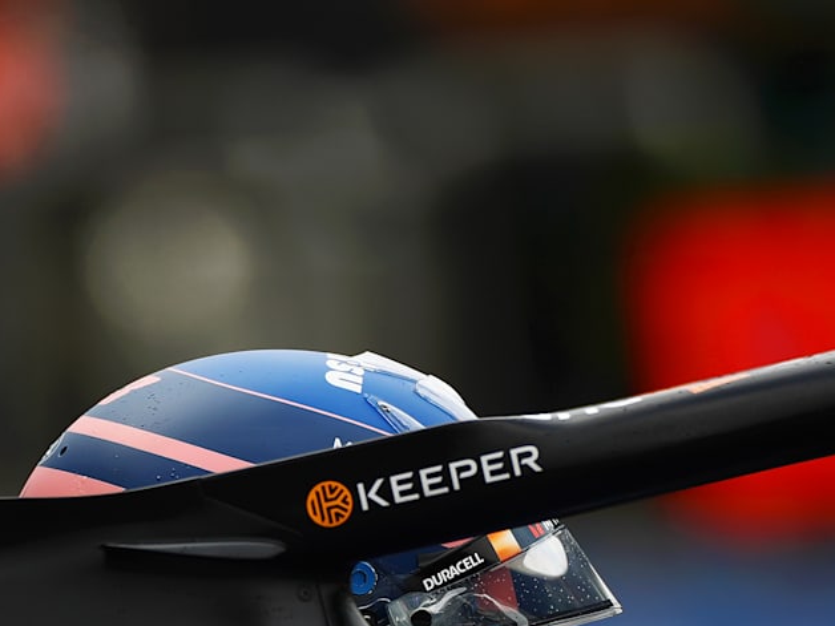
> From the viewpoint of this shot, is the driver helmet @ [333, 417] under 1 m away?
no
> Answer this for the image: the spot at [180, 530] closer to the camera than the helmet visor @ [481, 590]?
yes
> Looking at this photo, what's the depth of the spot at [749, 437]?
roughly 1.32 m
